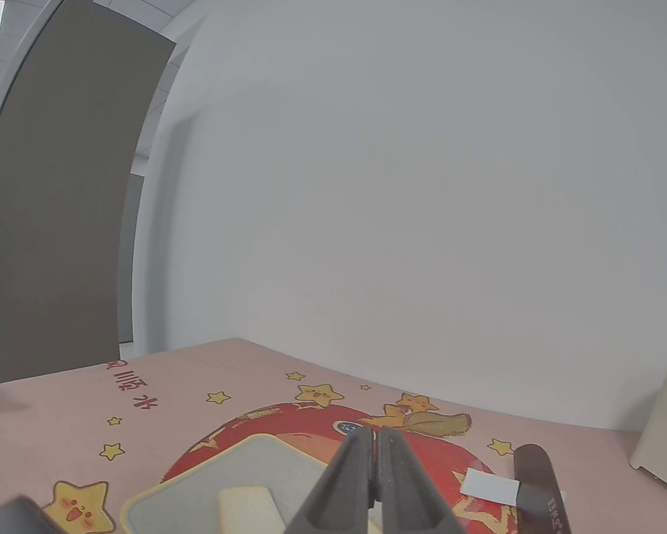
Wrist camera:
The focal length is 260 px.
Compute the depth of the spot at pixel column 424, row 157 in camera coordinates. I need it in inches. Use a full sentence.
The spot at pixel column 424, row 157 lies at roughly 19.0 inches from the camera.
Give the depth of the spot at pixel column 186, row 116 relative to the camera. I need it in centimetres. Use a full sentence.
The spot at pixel column 186, row 116 lies at roughly 106.7 centimetres from the camera.
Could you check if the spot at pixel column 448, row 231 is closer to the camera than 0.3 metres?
no
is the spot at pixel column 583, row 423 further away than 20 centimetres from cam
yes
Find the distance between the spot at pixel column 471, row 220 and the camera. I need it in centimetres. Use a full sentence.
The depth of the spot at pixel column 471, row 220 is 42.4 centimetres.
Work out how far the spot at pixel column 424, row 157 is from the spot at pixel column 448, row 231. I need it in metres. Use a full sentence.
The real-world distance between the spot at pixel column 424, row 157 and the spot at pixel column 448, row 231 is approximately 0.165 metres.
